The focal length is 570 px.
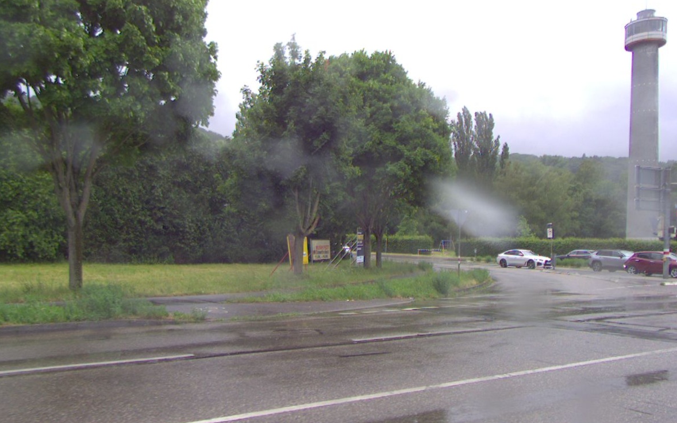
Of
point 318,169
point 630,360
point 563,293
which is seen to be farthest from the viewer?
point 318,169

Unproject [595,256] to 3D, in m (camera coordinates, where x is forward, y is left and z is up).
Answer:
(43.67, -19.09, -3.31)

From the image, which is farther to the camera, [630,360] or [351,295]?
[351,295]

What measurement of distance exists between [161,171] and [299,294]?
112 feet

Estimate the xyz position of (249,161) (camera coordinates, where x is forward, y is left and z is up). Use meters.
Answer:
(20.73, 3.31, 1.77)

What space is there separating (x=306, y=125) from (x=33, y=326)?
13411 millimetres

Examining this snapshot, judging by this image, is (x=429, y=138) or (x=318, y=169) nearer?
(x=318, y=169)

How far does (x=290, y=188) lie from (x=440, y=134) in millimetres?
10401

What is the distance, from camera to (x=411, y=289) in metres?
18.7

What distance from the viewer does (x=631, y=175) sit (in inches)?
1311

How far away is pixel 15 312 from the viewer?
9.70 metres

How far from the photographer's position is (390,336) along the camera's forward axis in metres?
9.48

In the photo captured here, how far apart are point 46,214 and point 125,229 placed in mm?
5821

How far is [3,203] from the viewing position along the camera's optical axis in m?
38.1

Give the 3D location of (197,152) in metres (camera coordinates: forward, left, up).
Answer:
(49.79, 12.51, 5.08)

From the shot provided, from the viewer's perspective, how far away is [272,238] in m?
50.2

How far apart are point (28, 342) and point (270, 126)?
41.0 ft

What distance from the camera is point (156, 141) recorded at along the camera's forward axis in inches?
703

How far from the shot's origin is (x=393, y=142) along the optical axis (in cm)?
2852

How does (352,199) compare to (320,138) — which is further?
(352,199)

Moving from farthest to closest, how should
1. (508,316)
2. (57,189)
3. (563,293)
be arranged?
1. (563,293)
2. (57,189)
3. (508,316)

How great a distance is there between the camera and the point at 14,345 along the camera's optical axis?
966cm

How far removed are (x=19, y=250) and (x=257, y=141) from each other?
85.2 feet
